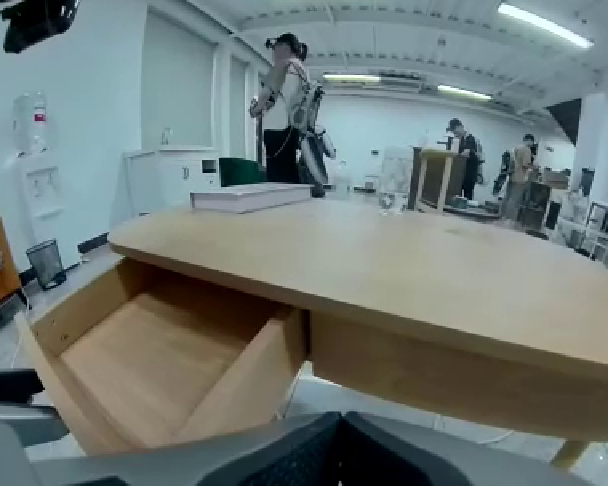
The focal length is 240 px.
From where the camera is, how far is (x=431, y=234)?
0.365 meters

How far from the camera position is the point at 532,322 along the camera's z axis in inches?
5.02

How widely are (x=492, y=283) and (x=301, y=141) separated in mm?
1895

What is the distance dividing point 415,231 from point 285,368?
0.303 meters

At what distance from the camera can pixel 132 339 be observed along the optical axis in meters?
0.283

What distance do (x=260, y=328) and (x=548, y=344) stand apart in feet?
0.968

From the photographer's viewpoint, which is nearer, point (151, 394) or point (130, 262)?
point (151, 394)

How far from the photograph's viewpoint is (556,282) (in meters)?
0.196

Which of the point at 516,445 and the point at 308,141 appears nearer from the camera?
the point at 516,445

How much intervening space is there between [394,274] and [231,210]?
1.227 ft

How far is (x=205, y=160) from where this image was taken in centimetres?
272.7

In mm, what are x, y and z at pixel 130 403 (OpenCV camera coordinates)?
(-187, 152, 192)

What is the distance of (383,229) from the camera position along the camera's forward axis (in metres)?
0.374

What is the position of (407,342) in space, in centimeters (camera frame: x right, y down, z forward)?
(8.6, 8.3, 17.9)

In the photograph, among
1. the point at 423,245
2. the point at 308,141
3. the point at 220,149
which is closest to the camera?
the point at 423,245

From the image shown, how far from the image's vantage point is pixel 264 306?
1.111 ft

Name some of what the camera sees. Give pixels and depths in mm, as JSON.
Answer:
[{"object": "open drawer", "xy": [149, 354], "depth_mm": 258}]

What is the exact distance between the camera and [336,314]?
6.56 inches
